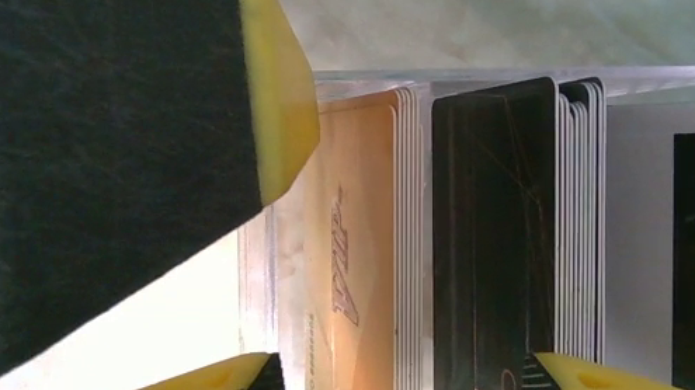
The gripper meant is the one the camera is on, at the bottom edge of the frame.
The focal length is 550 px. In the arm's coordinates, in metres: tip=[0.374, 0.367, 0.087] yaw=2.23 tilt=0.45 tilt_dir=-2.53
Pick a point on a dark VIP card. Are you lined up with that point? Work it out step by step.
Dark VIP card: pixel (493, 133)
Spot straight below the gripper: (402, 342)
Error right in the image ≈ 0.019 m
Error up in the image ≈ 0.042 m
Image right, in the arm's axes = (cos(yaw), sin(yaw)) = (cos(2.23), sin(2.23)) = (-0.612, 0.790)
Image up, in the arm's axes = (-sin(yaw), cos(yaw)) = (-0.790, -0.612)
Move = error right × image right + error up × image up = 0.019 × (-0.612, 0.790) + 0.042 × (-0.790, -0.612) = (-0.045, -0.011) m
Target = tip + move = (0.374, 0.367) + (-0.045, -0.011) = (0.329, 0.356) m
Distance to move = √((-0.045)² + (-0.011)²) = 0.046 m
Lined up (within 0.02 m)? 0.046 ≥ 0.02, so no
